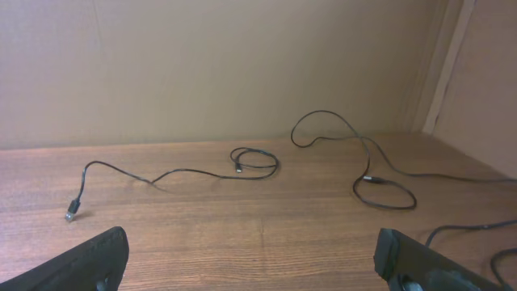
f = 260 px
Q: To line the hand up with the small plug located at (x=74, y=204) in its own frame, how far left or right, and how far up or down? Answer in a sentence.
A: It's 26.8 cm left and 16.7 cm down in the gripper's frame.
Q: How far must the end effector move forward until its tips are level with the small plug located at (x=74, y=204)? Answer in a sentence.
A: Projected onto the approach axis, the distance from the fingertips to the small plug located at (x=74, y=204) comes to 23.6 cm.
